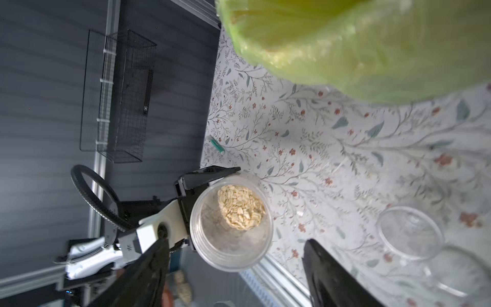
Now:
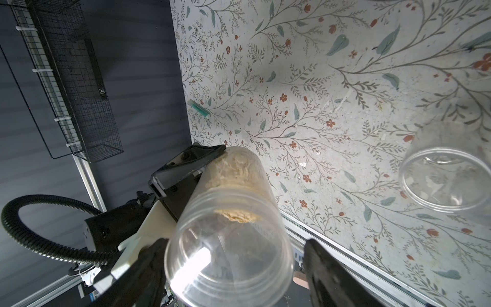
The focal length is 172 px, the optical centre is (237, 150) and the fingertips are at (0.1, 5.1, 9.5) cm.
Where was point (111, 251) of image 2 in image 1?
[131, 224]
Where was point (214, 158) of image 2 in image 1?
[230, 173]
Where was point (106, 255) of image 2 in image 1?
[128, 225]
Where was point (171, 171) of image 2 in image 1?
[195, 176]
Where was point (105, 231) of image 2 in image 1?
[127, 214]
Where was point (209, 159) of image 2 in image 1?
[226, 173]
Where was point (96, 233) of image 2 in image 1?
[121, 213]
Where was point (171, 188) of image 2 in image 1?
[191, 191]
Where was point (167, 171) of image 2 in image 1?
[192, 175]
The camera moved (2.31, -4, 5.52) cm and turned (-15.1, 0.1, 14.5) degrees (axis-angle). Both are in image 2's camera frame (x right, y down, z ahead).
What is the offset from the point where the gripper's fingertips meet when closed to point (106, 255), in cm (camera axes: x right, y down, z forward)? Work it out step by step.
In image 1: (128, 225)
Lens distortion: small
Without the rotation = (128, 225) rotated by (15.1, -0.1, -14.5) degrees = (152, 198)
Disparity in y = 198 - 255 = -57 px
Pixels from centre = 198 - 150 = 48 px
Depth = (focal length × move down - pixels from centre × move ahead) / disparity = (172 × (-4) - 48 × 5.52) / (-57) = (-688 - 264.96) / (-57) = -952.96 / (-57) = 16.7 cm
Right of the camera ≈ -12.7 cm
Down from the camera ≈ 9.4 cm
Offset = (right, down, depth) - fingertips = (-12.7, 9.4, 16.7) - (0.1, 5.1, 9.5) = (-12.8, 4.3, 7.2) cm
Between the fingers? no
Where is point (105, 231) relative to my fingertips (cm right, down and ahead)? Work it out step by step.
In image 1: (127, 214)
Lens distortion: small
Without the rotation = (127, 214) rotated by (15.1, -0.1, -14.5) degrees = (148, 190)
Disparity in x = 148 - 105 = 43 px
Pixels from centre = 148 - 237 = -89 px
Depth = (focal length × move right - pixels from centre × move ahead) / disparity = (172 × 2.31 - (-89) × 5.52) / 43 = (397.32 - (-491.28)) / 43 = 888.6 / 43 = 20.7 cm
Right of the camera ≈ -15.9 cm
Down from the camera ≈ 9.0 cm
Offset = (right, down, depth) - fingertips = (-15.9, 9.0, 20.7) - (0.1, 5.1, 9.5) = (-16.0, 3.9, 11.2) cm
Between the fingers? no
